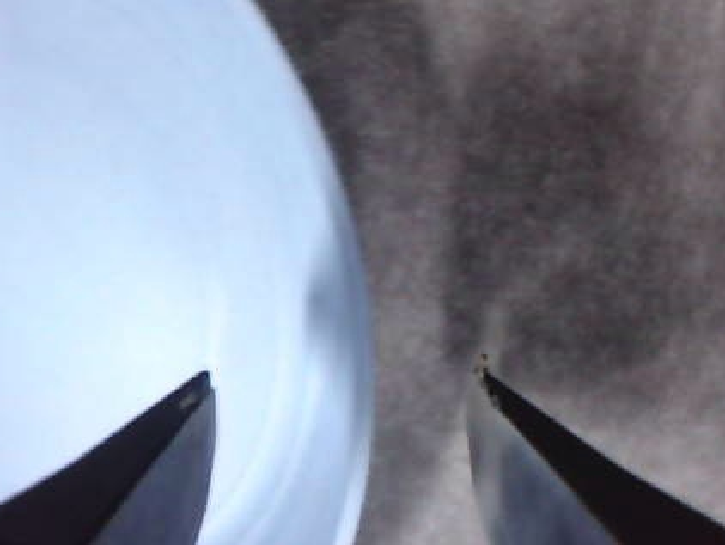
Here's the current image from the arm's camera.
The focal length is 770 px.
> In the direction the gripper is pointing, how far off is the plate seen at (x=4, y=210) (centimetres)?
Around 5.4 centimetres forward.
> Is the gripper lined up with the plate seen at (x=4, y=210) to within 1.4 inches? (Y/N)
N
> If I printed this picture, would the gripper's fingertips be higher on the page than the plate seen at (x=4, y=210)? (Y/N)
N.
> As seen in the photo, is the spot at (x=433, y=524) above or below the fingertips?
The spot at (x=433, y=524) appears below the fingertips in the photo.
